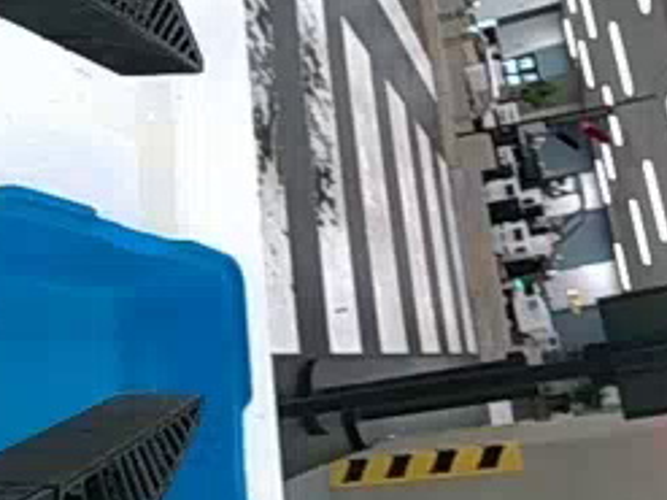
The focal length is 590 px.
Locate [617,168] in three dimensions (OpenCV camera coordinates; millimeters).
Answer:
(4437, -1268, 8629)

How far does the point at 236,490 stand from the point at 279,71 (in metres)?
2.547

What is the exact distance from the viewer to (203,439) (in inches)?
18.84

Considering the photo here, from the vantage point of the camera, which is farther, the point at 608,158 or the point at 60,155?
the point at 608,158

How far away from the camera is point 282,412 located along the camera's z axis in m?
1.797

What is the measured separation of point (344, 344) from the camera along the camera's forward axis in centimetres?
290.7

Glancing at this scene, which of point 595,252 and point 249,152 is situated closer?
point 249,152

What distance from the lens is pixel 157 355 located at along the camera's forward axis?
495mm

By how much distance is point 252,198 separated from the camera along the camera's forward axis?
0.711 meters

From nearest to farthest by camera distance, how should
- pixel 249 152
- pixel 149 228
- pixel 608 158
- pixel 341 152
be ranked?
pixel 149 228, pixel 249 152, pixel 341 152, pixel 608 158

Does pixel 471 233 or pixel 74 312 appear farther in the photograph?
pixel 471 233

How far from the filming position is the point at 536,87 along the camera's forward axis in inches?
325.31

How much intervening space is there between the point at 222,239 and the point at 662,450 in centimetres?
203.3

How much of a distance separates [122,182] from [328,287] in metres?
2.356

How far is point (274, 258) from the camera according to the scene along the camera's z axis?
239.8 cm

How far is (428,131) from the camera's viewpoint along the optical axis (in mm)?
6055

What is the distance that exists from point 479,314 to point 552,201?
11.148 feet

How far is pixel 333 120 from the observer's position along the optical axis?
11.040 ft

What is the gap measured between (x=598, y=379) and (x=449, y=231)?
15.662 feet

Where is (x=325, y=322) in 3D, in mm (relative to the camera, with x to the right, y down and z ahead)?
(-26, 336, 2761)

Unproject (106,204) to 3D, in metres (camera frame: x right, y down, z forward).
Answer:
(-0.177, -0.037, 0.492)

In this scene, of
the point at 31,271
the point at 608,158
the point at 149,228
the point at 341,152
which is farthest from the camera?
the point at 608,158

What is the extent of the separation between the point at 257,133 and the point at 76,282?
6.820 feet
